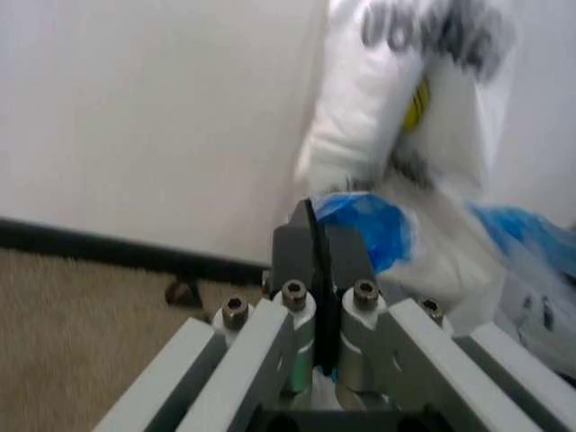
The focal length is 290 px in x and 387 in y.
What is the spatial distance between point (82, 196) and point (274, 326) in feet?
1.459

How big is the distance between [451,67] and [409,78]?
0.062 m

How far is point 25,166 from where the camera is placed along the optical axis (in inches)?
15.05

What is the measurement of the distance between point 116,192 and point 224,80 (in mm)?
202

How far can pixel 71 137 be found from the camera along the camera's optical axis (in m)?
0.369

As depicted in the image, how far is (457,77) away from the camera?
354mm

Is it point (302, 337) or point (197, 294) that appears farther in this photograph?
point (197, 294)

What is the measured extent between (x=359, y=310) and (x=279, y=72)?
0.997 ft

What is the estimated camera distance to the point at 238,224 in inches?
18.21

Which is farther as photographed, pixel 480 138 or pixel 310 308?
pixel 480 138

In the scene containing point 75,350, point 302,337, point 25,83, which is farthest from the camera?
point 75,350

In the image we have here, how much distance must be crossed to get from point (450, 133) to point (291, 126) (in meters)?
0.208

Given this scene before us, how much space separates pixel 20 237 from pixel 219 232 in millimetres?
297

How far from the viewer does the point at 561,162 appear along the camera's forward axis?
1.681 ft

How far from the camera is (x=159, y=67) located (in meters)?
0.337

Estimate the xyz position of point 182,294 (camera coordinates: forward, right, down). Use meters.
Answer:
(0.510, -0.184, 0.100)

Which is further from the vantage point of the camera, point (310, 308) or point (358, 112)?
point (358, 112)

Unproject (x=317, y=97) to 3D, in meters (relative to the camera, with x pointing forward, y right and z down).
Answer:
(0.363, 0.036, -0.112)

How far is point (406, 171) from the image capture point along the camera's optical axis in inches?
16.86

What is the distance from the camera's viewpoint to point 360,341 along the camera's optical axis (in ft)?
0.298

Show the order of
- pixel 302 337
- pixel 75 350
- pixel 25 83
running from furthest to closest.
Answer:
pixel 75 350 → pixel 25 83 → pixel 302 337

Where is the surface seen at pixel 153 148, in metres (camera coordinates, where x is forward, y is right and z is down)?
(0.385, -0.178, -0.070)

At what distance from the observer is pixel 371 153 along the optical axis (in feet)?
1.214
